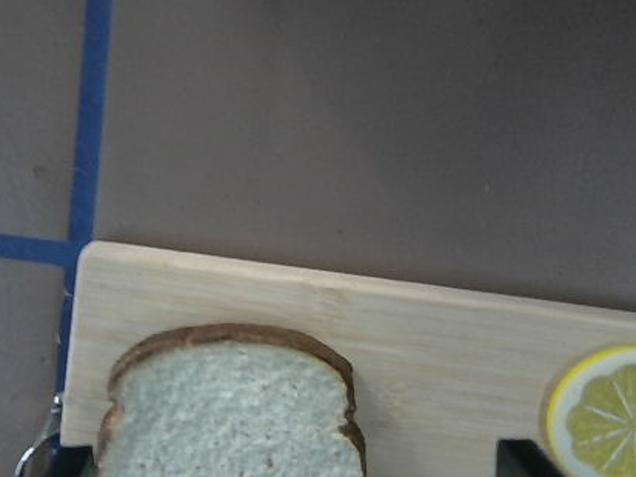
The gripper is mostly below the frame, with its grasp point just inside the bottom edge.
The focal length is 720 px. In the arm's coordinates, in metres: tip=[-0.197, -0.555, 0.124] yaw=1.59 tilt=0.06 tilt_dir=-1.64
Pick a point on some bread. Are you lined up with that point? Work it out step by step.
Bread: pixel (233, 451)
Where the gripper would land: (290, 339)
Gap right in the image: about -0.022 m
Gap up in the image: about -0.044 m
Image right, in the arm's axes = (cos(yaw), sin(yaw)) = (cos(1.59), sin(1.59)) = (-0.019, 1.000)
Image up, in the arm's axes = (-sin(yaw), cos(yaw)) = (-1.000, -0.019)
Move = gap right * image right + gap up * image up = -0.022 * (-0.019, 1.000) + (-0.044) * (-1.000, -0.019) = (0.044, -0.021) m
Goal = tip + move = (-0.197, -0.555) + (0.044, -0.021) = (-0.153, -0.576) m
Distance to move = sqrt(0.044^2 + (-0.021)^2) = 0.049 m
Lined up (within 0.02 m)? 0.049 >= 0.02, so no
